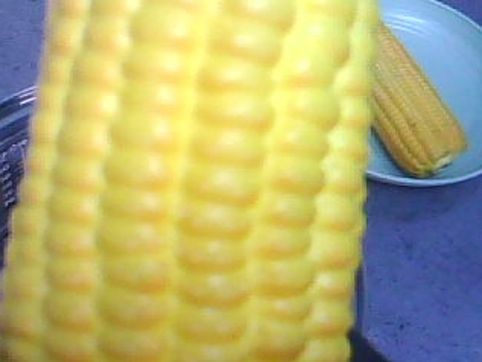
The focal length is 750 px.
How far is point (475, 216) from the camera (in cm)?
55.4
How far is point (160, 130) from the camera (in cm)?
8.5
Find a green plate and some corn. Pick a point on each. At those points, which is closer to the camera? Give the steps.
Green plate: at (472, 72), depth: about 61.6 cm
Corn: at (178, 280), depth: about 8.5 cm
Compare the depths: 8.5 < 61.6
Answer: corn
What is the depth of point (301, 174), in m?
0.088
